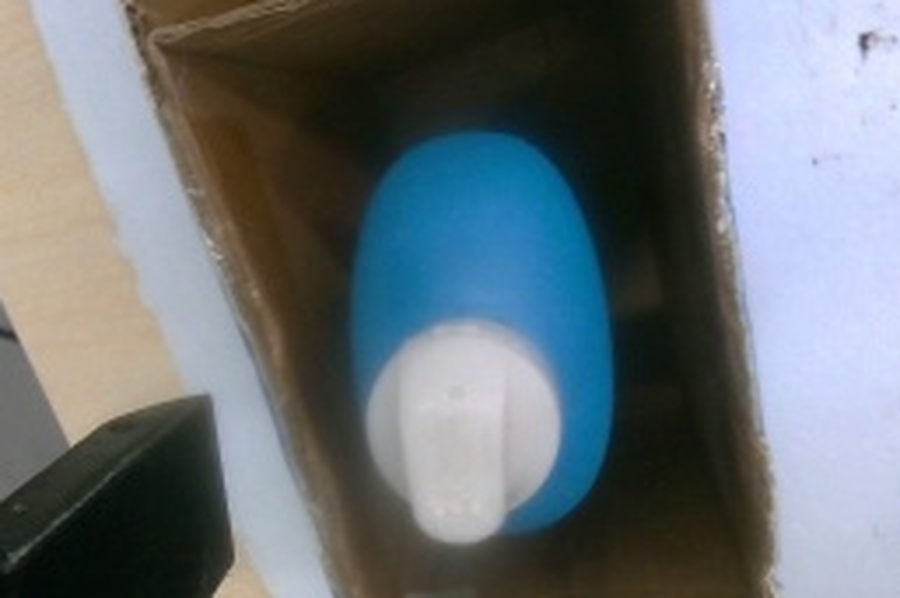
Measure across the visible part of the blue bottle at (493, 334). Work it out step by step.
Real size ~ 5.1 cm
Edges: (353, 352), (607, 320)
Apparent size = sqrt((607 - 353)**2 + (352 - 320)**2) = 256 px
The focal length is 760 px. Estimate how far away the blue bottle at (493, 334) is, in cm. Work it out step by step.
Distance from the camera = focal length * real size / apparent size = 760 * 5.1 / 256 = 15.1 cm
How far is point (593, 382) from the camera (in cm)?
14.9
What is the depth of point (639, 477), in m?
0.26
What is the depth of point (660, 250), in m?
0.27
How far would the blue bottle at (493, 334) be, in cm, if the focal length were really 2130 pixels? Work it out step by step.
Distance from the camera = focal length * real size / apparent size = 2130 * 5.1 / 256 = 42.4 cm
